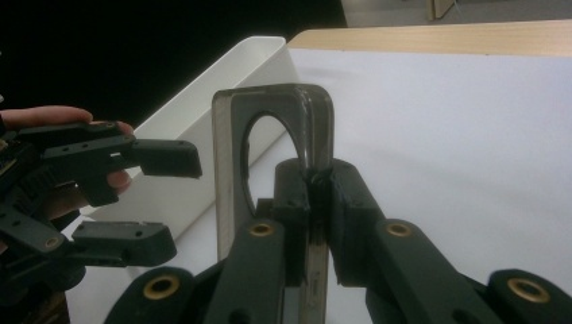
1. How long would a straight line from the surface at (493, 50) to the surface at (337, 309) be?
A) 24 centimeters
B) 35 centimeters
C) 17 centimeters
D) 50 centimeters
B)
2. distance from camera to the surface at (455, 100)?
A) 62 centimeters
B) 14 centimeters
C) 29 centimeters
C)
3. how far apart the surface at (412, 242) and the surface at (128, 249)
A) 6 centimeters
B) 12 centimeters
B)
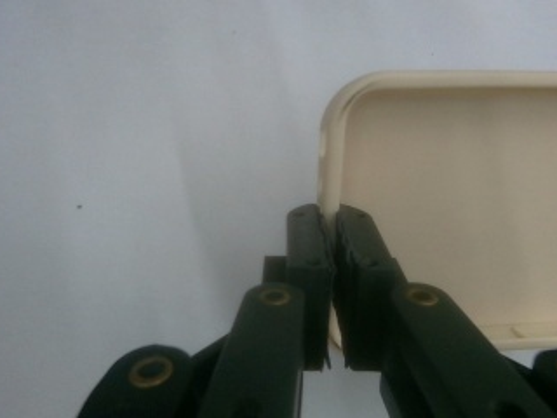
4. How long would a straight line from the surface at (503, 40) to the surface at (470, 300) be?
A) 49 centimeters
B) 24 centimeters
B)
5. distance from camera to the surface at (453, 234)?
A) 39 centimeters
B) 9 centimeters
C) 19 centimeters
B)
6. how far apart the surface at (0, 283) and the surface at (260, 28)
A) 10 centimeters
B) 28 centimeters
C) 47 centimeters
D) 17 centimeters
D)
